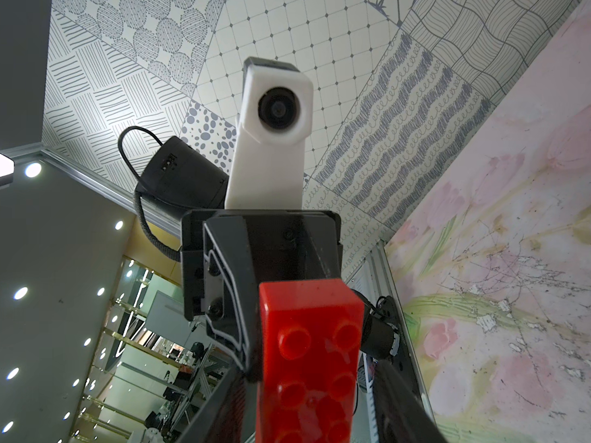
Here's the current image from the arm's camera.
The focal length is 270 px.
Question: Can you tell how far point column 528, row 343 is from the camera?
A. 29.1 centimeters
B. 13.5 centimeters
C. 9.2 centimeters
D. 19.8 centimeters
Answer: A

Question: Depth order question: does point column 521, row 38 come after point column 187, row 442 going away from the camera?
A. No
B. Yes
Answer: B

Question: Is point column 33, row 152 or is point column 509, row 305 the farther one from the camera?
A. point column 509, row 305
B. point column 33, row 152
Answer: B

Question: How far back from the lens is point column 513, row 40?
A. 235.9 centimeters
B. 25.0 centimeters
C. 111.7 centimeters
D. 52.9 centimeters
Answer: D

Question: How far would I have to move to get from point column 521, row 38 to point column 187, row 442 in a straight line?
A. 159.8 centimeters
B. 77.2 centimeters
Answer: B

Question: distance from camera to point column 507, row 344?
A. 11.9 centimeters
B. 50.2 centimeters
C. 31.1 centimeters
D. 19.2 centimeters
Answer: C

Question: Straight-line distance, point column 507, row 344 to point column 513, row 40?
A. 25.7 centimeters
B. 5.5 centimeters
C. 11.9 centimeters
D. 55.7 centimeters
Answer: D

